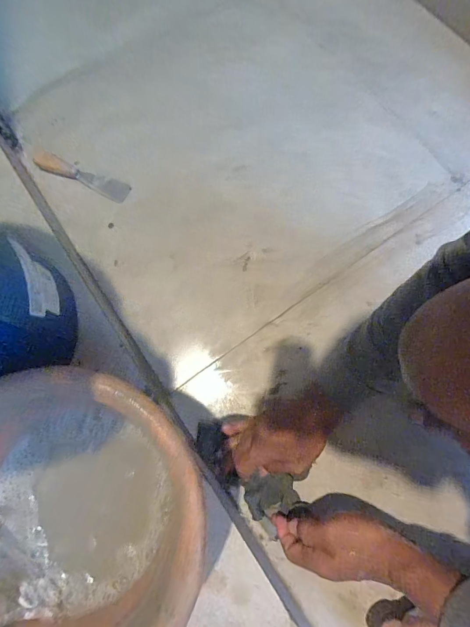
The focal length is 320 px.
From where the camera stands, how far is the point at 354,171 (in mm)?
542

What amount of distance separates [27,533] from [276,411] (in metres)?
0.308

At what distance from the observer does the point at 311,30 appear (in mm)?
645

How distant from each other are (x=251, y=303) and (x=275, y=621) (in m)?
0.384

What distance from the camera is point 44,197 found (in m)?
0.546

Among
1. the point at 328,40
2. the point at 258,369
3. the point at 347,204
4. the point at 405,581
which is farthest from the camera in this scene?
the point at 328,40

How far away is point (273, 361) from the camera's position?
46.9 centimetres

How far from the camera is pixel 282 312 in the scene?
1.602 feet

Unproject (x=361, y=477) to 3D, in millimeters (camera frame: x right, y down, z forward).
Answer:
(171, 221, 430)

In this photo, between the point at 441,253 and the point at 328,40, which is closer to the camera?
the point at 441,253

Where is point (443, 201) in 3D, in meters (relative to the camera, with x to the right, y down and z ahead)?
(0.346, -0.185, 0.528)

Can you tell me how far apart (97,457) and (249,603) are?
23.3 centimetres

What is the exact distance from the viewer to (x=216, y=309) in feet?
1.630

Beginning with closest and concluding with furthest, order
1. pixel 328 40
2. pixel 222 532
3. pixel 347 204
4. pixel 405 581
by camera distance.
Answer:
pixel 405 581
pixel 222 532
pixel 347 204
pixel 328 40

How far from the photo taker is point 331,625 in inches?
15.38

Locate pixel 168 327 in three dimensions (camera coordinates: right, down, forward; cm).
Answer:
(-10.2, 2.2, 49.1)

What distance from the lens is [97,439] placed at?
0.336 m

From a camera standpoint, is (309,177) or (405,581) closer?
(405,581)

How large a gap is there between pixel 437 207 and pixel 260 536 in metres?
0.566

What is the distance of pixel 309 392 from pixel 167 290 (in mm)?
264

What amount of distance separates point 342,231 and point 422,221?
0.425 feet

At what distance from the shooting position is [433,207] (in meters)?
0.526

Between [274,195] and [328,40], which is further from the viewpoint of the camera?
[328,40]
